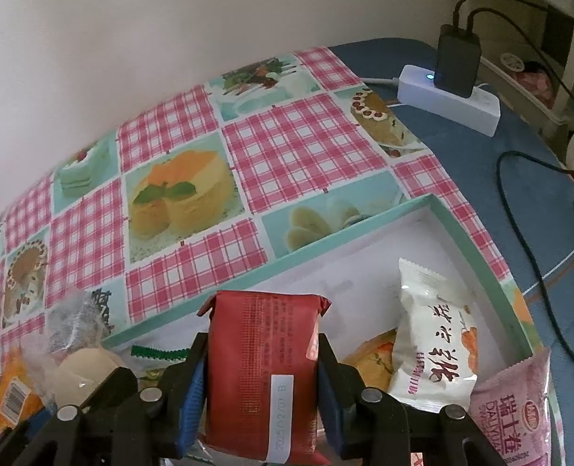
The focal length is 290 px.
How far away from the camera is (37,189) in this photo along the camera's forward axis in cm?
29.7

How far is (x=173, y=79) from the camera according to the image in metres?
0.323

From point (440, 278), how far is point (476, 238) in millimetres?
65

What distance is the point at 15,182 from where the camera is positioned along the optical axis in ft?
1.010

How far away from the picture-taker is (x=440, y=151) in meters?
0.235

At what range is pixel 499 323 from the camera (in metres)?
0.142

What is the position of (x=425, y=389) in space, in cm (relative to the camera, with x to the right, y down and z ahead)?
(6.8, 7.2, 11.2)

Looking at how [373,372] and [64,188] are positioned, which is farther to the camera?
[64,188]

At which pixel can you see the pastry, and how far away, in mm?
[84, 370], 133 mm

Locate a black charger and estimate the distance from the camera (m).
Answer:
(452, 89), 0.232 m

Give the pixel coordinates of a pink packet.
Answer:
(527,422)

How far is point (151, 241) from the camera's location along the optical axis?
0.234 meters

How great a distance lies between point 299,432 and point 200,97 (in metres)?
0.343

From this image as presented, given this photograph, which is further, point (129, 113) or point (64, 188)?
point (129, 113)

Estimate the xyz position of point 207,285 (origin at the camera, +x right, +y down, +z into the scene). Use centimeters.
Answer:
(-5.8, 3.9, 20.4)

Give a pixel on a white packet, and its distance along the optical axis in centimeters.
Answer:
(433, 347), 12.5 centimeters

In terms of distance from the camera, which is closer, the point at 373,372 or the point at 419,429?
the point at 419,429

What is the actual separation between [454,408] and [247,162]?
24.2 cm

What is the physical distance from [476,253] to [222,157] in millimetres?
230

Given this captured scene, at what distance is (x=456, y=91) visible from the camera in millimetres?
230

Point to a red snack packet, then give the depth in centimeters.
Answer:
(264, 370), 9.1 centimeters

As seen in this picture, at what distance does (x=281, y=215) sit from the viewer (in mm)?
223
